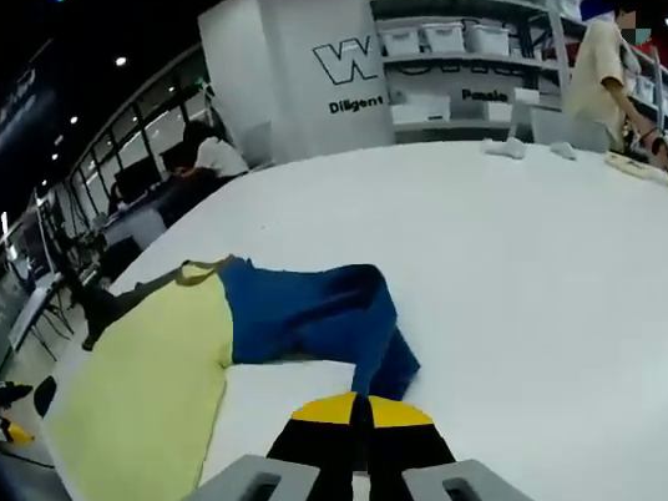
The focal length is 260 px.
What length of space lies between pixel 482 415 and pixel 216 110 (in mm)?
2791

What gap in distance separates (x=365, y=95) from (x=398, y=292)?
8.117ft

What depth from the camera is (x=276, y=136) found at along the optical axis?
2.115m

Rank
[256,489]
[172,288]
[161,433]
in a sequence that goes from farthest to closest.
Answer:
[172,288] → [161,433] → [256,489]

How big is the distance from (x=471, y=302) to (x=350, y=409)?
199 millimetres

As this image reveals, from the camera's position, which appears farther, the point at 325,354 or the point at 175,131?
the point at 175,131

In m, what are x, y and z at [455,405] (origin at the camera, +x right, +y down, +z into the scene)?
(0.088, 0.113, 0.154)

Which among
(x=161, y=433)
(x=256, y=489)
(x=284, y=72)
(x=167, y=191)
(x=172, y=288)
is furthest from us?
(x=284, y=72)

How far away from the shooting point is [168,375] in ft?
0.770

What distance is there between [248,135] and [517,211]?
7.447ft

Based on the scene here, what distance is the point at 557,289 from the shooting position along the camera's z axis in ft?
0.679

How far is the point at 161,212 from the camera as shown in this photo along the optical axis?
1.810m

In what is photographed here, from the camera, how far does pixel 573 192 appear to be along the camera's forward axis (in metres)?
0.374

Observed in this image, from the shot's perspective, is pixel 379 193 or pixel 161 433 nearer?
pixel 161 433

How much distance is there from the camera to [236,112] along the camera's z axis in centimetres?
217.6

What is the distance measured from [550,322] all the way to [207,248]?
1.889ft

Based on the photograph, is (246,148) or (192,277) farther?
(246,148)

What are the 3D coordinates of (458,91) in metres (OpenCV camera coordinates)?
(1.111, -1.539, 1.957)

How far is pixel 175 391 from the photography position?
21.3 cm

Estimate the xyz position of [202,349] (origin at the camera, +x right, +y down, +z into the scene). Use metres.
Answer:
(-0.153, 0.108, 0.259)

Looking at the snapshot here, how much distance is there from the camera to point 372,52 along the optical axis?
194.9 centimetres

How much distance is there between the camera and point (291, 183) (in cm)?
74.6

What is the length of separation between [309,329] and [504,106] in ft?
7.319
